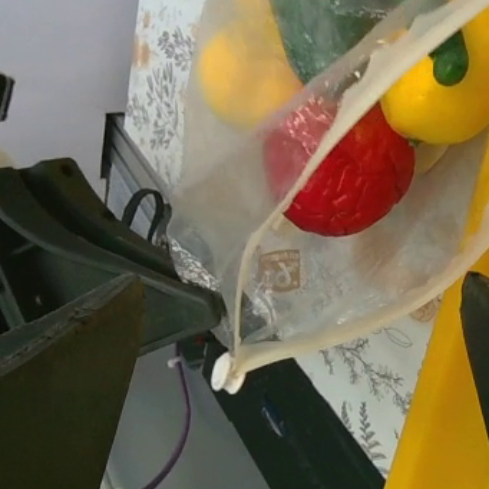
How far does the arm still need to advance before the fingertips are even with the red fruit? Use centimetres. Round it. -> About 7 cm.
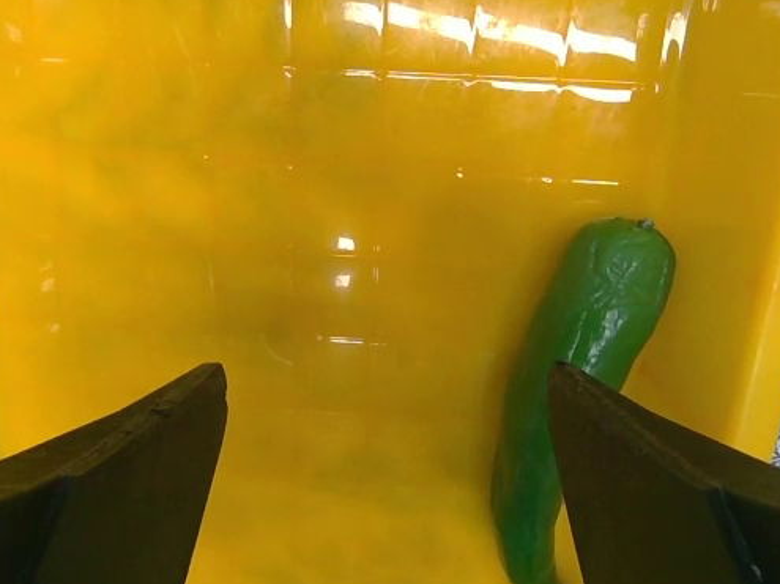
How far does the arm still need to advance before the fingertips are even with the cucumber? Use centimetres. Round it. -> About 2 cm.
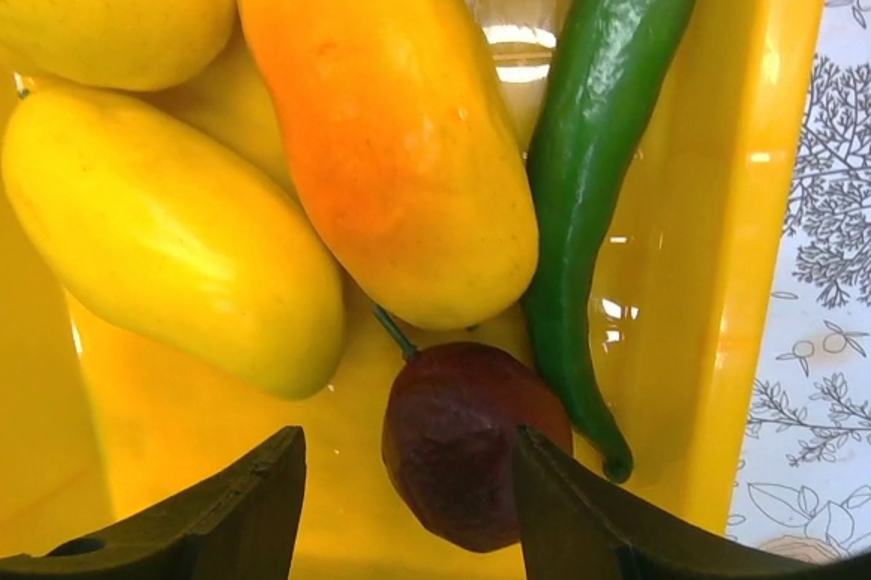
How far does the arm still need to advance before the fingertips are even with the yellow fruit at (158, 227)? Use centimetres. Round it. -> About 5 cm.
